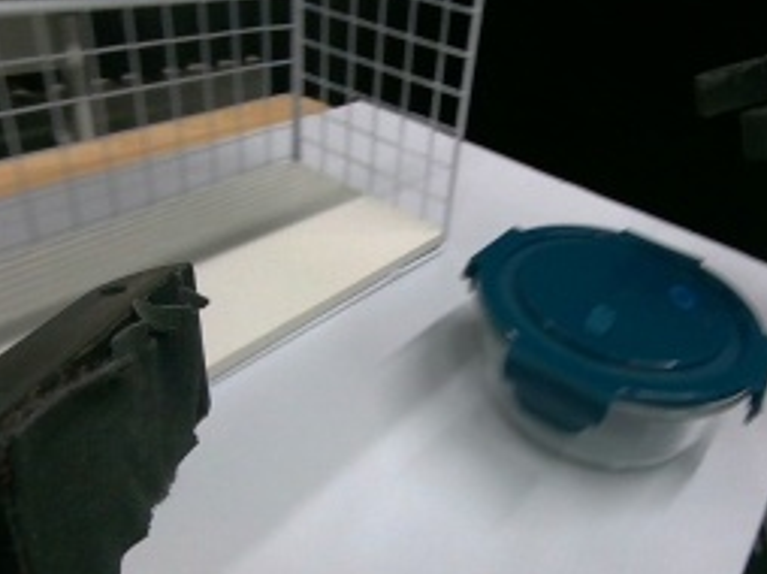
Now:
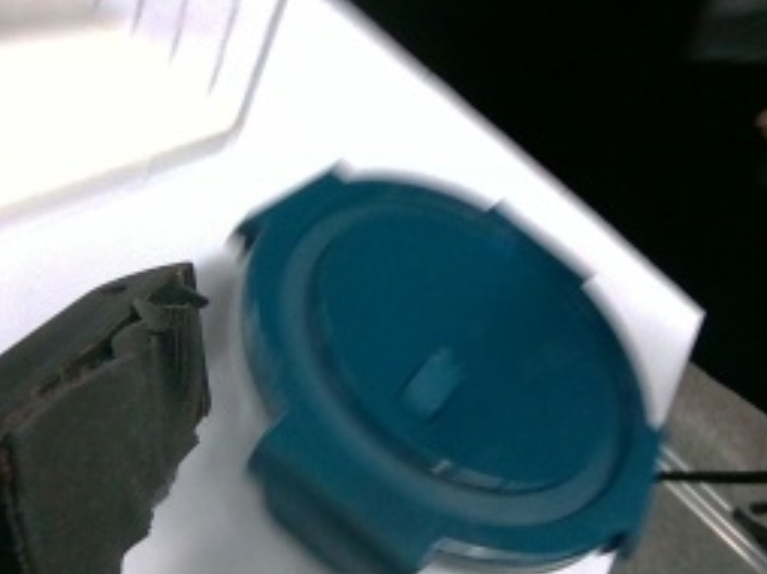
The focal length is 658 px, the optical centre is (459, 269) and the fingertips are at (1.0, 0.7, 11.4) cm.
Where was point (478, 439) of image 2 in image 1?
[638, 343]
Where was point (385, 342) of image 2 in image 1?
[567, 297]
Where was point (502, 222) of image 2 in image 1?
[630, 237]
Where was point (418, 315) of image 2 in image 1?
[583, 282]
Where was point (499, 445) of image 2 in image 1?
[654, 344]
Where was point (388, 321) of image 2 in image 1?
[566, 287]
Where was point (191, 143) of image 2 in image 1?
[418, 249]
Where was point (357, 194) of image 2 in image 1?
[532, 238]
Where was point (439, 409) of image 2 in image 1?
[608, 331]
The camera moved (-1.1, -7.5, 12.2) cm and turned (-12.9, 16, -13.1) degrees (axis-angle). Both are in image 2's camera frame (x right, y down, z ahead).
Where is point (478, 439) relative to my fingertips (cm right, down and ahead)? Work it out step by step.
Same point in image 1: (638, 343)
Lens distortion: small
Without the rotation = (638, 343) rotated by (12.9, -16, 13.1) degrees = (447, 211)
Parallax in y = 211 - 439 = -228 px
Pixels from centre = 211 - 269 = -58 px
Depth = (focal length * move down - pixels from centre * move ahead) / parallax = (658 * (-7.5) - (-58) * 12.2) / (-228) = (-4935 - (-707.6)) / (-228) = -4227.4 / (-228) = 18.5 cm
Right of the camera = (x - centre x) * depth / focal length = (478 - 459) * 18.5 / 658 = 0.5 cm
Down from the camera = (y - centre y) * depth / focal length = (439 - 269) * 18.5 / 658 = 4.8 cm
From the fingertips = (right, down, depth) - fingertips = (0.5, 4.8, 18.5) - (1.0, 0.7, 11.4) = (-0.5, 4.1, 7.1) cm
If I closed now, would that point be between the fingertips? no
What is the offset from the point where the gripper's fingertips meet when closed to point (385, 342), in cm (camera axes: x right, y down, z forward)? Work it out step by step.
Same point in image 1: (567, 297)
Lens distortion: small
Without the rotation = (567, 297) rotated by (12.9, -16, 13.1) degrees = (391, 151)
Parallax in y = 151 - 342 = -191 px
Pixels from centre = 151 - 269 = -118 px
Depth = (focal length * move down - pixels from centre * move ahead) / parallax = (658 * (-7.5) - (-118) * 12.2) / (-191) = (-4935 - (-1439.6)) / (-191) = -3495.4 / (-191) = 18.3 cm
Right of the camera = (x - centre x) * depth / focal length = (385 - 459) * 18.3 / 658 = -2.1 cm
Down from the camera = (y - centre y) * depth / focal length = (342 - 269) * 18.3 / 658 = 2.0 cm
From the fingertips = (right, down, depth) - fingertips = (-2.1, 2.0, 18.3) - (1.0, 0.7, 11.4) = (-3.1, 1.3, 6.9) cm
If I closed now, would that point be between the fingertips? no
